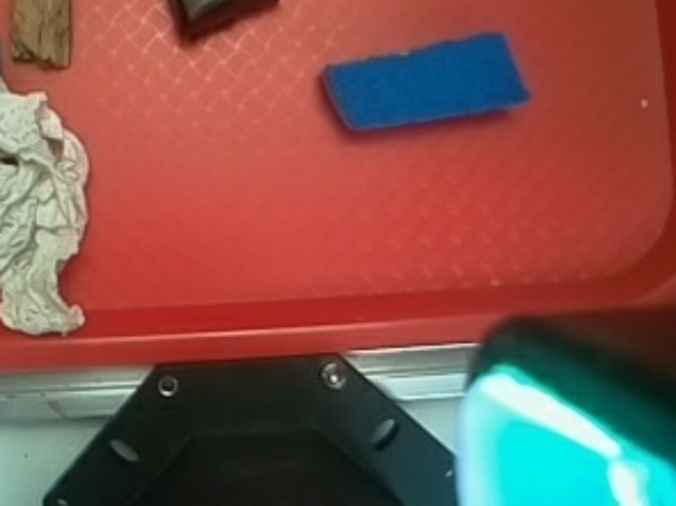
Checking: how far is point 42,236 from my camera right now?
272 mm.
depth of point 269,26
294 mm.
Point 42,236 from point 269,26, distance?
121 mm.
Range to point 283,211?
299 mm.
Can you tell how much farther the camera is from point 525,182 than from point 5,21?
44 mm.
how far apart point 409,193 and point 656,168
104 mm.
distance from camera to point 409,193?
308 mm.
